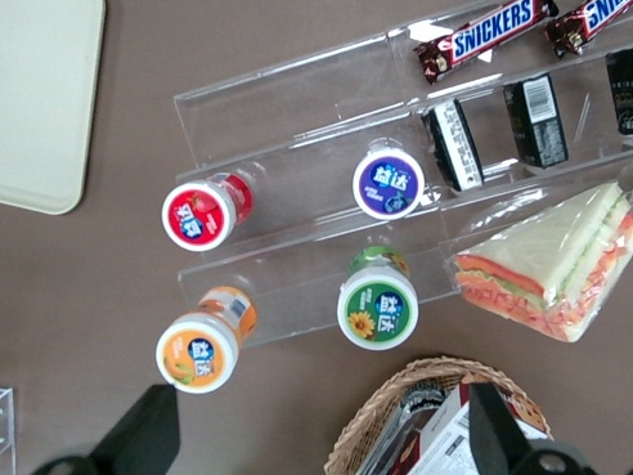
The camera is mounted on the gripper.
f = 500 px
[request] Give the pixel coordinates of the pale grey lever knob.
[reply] I'd need a view that shows the pale grey lever knob, and this one doesn't.
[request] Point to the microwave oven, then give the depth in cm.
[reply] The camera can't see the microwave oven from here.
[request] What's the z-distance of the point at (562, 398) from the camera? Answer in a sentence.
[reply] Relative to the camera, the point at (562, 398) sits at a depth of 57 cm.
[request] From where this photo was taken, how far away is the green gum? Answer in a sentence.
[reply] The image puts the green gum at a depth of 33 cm.
